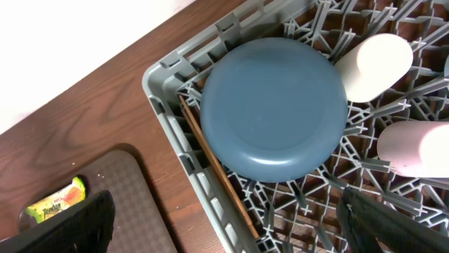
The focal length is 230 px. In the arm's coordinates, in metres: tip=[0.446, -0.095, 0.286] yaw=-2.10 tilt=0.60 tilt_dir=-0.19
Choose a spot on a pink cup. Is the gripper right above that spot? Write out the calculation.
Pink cup: at (414, 140)
Spot straight below the gripper: (258, 174)
Offset right in the image ≈ 0.172 m
Offset up in the image ≈ 0.040 m
Image right, in the arm's axes = (cos(yaw), sin(yaw)) = (cos(-2.10), sin(-2.10)) = (-0.505, -0.863)
Image up, in the arm's axes = (-sin(yaw), cos(yaw)) = (0.863, -0.505)
Move = offset right × image right + offset up × image up = 0.172 × (-0.505, -0.863) + 0.040 × (0.863, -0.505) = (-0.052, -0.169) m
Goal = tip + move = (0.446, -0.095) + (-0.052, -0.169) = (0.394, -0.264) m
Length of the move = √((-0.052)² + (-0.169)²) = 0.177 m
Lined up (within 0.02 m)? 0.177 ≥ 0.02, so no
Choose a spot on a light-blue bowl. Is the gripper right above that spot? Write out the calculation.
Light-blue bowl: at (275, 105)
Spot straight below the gripper: (258, 174)
Offset right in the image ≈ 0.023 m
Offset up in the image ≈ 0.082 m
Image right, in the arm's axes = (cos(yaw), sin(yaw)) = (cos(-2.10), sin(-2.10)) = (-0.505, -0.863)
Image up, in the arm's axes = (-sin(yaw), cos(yaw)) = (0.863, -0.505)
Move = offset right × image right + offset up × image up = 0.023 × (-0.505, -0.863) + 0.082 × (0.863, -0.505) = (0.059, -0.061) m
Goal = tip + move = (0.446, -0.095) + (0.059, -0.061) = (0.505, -0.156) m
Length of the move = √(0.059² + (-0.061)²) = 0.085 m
Lined up (within 0.02 m)? 0.085 ≥ 0.02, so no
